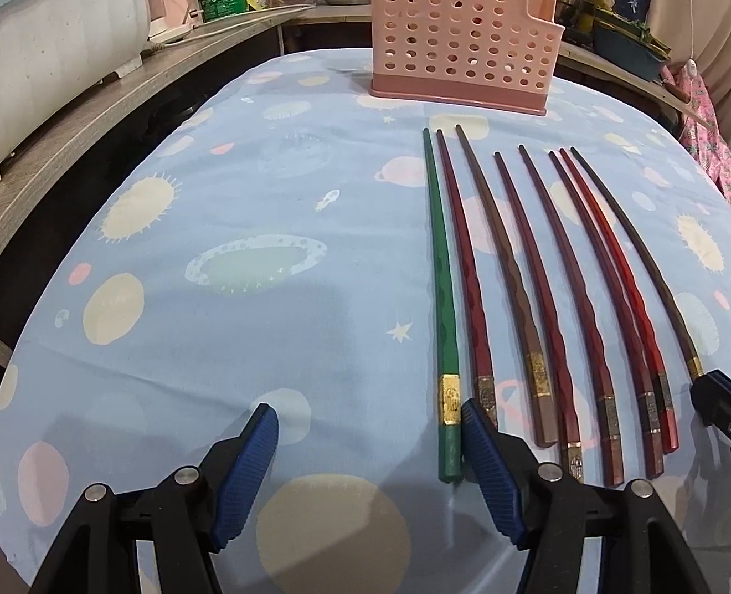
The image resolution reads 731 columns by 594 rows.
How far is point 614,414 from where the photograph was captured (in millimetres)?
111

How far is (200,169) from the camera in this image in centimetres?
22.2

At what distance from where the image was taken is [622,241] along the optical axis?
0.175 m

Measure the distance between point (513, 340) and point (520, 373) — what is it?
1.5 cm

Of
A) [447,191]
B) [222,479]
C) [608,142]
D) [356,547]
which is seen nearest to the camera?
[222,479]

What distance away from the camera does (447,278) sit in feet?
0.509

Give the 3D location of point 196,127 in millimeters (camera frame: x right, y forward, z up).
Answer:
(-162, 271, 166)

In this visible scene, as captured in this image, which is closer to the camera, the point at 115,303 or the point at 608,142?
the point at 115,303

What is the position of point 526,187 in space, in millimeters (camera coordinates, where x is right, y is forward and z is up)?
(106, 201, 74)

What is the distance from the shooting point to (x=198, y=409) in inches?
4.78

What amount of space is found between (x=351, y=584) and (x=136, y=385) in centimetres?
12.2

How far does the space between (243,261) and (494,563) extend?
0.174 metres

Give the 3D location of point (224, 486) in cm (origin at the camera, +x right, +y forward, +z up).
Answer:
(-3.5, 6.9, -4.6)

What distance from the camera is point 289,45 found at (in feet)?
2.014

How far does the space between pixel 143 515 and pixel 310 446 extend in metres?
0.067

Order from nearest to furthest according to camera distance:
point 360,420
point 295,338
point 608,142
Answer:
point 360,420 → point 295,338 → point 608,142

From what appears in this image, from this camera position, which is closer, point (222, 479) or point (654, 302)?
point (222, 479)

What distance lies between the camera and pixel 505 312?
145 mm

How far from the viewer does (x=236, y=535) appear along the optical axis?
66 millimetres

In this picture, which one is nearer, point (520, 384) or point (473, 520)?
point (473, 520)

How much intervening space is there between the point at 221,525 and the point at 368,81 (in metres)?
0.387

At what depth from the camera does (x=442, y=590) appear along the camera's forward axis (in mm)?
81

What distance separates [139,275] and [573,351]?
0.751ft
